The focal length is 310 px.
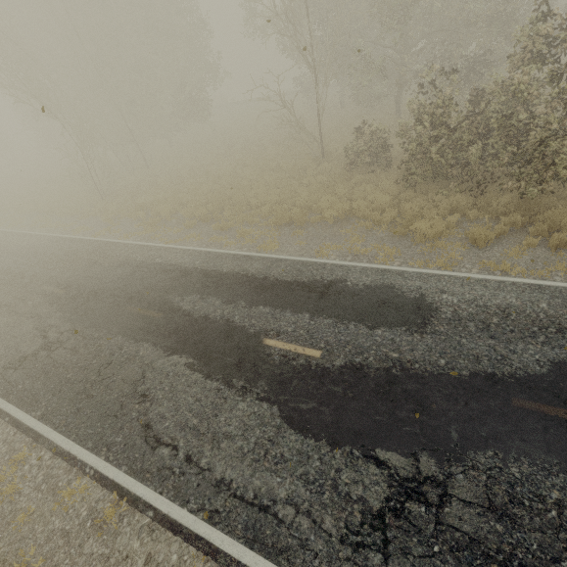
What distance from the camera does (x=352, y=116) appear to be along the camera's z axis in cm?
2477

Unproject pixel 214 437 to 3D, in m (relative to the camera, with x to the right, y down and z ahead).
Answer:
(-1.29, 2.91, 5.84)

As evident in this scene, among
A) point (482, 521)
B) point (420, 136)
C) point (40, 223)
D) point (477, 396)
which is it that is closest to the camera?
point (482, 521)

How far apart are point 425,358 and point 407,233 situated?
5.48 meters

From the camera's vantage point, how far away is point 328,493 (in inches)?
186

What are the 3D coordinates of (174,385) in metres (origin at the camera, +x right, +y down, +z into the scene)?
(-2.44, 2.30, 7.00)

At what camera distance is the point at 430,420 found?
205 inches

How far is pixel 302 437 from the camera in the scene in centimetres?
547

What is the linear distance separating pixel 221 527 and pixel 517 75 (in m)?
11.9

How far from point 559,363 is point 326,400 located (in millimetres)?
4252

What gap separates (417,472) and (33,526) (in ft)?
21.9

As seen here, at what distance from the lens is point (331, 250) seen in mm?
10597

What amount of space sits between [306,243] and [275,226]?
6.94 ft

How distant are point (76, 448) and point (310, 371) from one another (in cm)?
504

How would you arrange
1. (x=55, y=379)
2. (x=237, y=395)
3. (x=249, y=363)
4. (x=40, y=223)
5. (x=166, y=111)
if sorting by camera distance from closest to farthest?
(x=237, y=395)
(x=249, y=363)
(x=55, y=379)
(x=40, y=223)
(x=166, y=111)

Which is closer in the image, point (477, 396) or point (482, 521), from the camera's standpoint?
point (482, 521)

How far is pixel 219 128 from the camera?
30.8 metres

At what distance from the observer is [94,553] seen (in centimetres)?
492

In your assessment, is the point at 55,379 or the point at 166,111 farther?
the point at 166,111

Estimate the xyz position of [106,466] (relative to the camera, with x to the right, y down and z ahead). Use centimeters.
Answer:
(-338, 350, 590)

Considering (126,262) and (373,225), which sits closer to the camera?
(373,225)

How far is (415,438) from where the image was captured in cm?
504

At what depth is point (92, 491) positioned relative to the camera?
5697 mm
